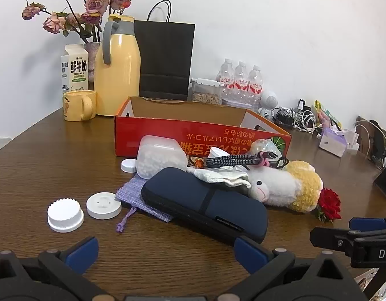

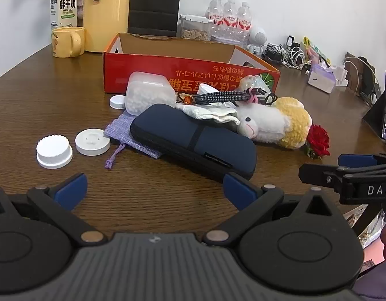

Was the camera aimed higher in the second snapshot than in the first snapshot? No.
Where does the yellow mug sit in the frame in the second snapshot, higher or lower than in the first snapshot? Higher.
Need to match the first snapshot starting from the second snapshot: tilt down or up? Up.
